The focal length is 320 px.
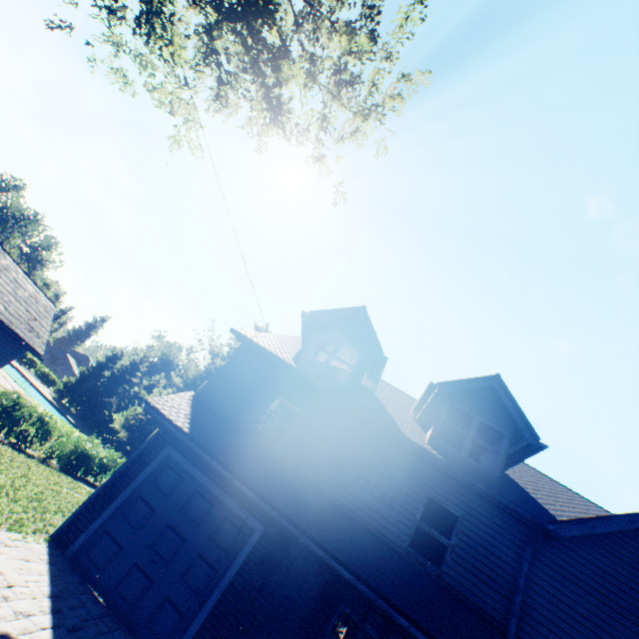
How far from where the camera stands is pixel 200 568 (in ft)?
24.2

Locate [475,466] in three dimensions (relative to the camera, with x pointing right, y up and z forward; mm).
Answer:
(4478, -4220, 9156)

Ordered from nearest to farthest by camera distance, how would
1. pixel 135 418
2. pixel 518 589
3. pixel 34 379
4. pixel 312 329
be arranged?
pixel 518 589 < pixel 312 329 < pixel 135 418 < pixel 34 379

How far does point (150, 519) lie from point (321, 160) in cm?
1194

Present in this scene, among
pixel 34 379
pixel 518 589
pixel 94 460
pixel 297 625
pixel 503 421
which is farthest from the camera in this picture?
pixel 34 379

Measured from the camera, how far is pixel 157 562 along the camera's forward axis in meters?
7.40

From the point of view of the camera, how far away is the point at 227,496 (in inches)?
325

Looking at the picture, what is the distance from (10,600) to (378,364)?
31.2 ft

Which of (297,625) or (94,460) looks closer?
(297,625)

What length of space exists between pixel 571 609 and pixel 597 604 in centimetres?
65

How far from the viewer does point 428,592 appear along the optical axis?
22.5 ft

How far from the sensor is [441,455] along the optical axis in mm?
9031

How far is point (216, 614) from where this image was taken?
6.85 m

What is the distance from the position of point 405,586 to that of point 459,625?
118 cm

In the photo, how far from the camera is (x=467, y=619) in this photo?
263 inches

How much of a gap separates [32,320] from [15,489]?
1238 cm

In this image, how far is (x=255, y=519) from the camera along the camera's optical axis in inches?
313

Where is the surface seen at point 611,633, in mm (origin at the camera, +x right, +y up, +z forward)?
(6316, -6791, 6910)

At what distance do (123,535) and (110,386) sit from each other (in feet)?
170

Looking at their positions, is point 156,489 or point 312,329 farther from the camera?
point 312,329

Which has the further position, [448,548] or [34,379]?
[34,379]

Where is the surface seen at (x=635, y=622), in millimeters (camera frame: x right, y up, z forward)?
(6962, -6676, 7039)

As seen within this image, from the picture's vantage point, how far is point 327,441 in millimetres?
9227
